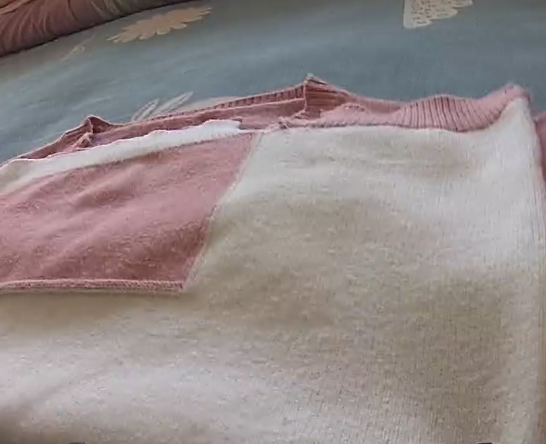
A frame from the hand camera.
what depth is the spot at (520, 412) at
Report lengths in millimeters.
130 mm
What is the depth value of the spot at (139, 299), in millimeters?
218 mm
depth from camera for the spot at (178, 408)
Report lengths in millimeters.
167 mm
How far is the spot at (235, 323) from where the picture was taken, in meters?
0.194 m
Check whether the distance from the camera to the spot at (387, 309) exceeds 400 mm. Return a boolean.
False
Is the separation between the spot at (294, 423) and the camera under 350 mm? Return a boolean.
True
